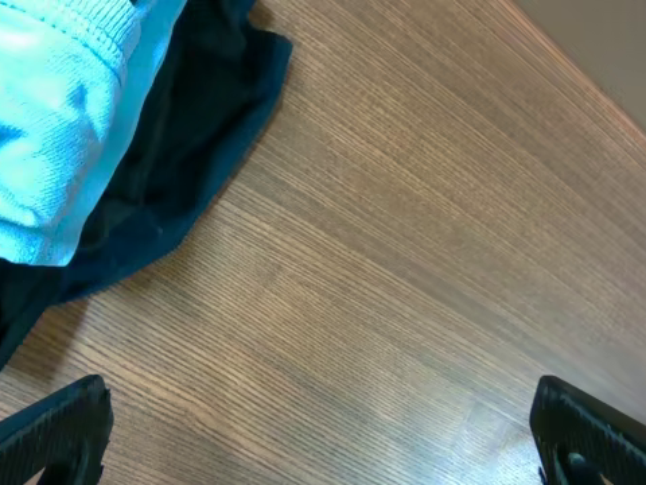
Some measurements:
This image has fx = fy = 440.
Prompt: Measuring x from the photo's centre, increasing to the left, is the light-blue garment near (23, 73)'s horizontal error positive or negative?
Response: Positive.

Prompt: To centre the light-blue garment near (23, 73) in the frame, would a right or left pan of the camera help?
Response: Left.

